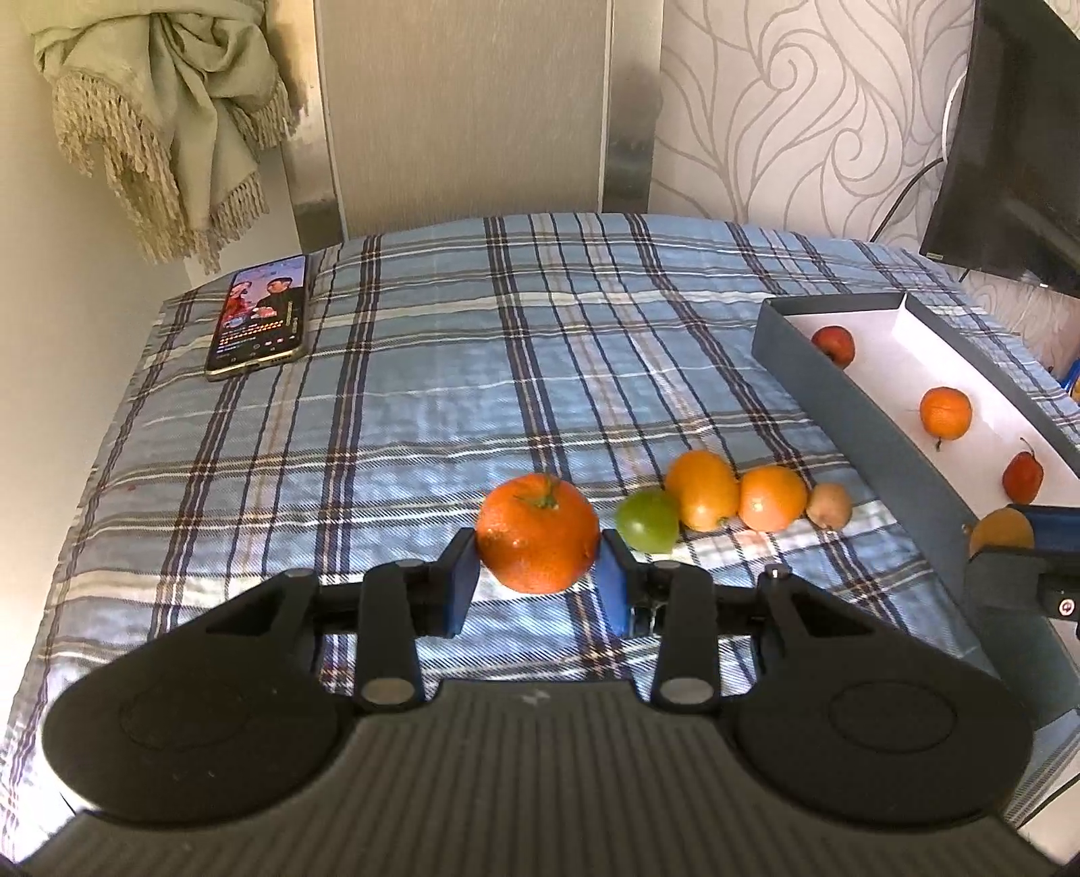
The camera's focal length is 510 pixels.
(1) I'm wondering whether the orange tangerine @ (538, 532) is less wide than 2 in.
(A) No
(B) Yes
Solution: B
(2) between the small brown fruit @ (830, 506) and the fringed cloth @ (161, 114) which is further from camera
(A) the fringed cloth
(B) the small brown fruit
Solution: A
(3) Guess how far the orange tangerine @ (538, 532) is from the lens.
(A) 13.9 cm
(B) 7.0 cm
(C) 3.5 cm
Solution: A
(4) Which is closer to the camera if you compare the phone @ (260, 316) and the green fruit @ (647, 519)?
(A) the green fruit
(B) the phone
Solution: A
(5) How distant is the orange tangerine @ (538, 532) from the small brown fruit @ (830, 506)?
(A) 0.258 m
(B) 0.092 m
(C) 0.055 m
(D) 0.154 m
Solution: D
